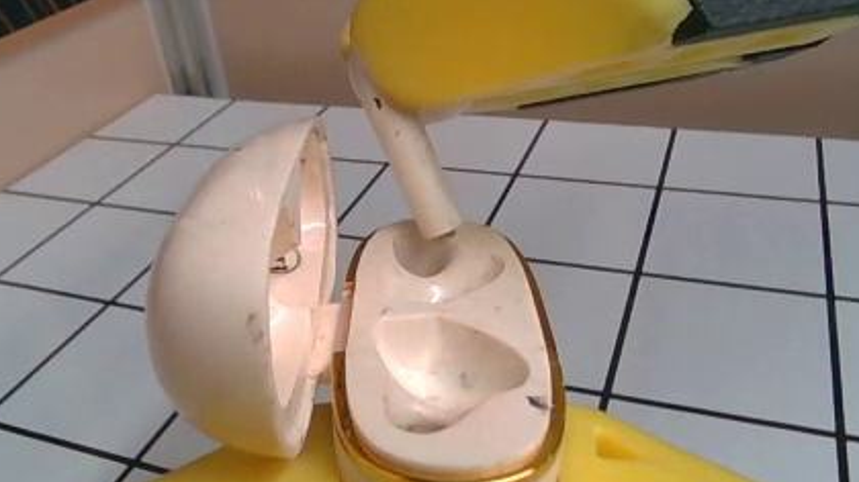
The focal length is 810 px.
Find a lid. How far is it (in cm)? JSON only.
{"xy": [242, 313], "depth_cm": 6.7}
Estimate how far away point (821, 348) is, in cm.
39.2
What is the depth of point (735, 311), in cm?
42.4
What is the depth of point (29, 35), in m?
0.663
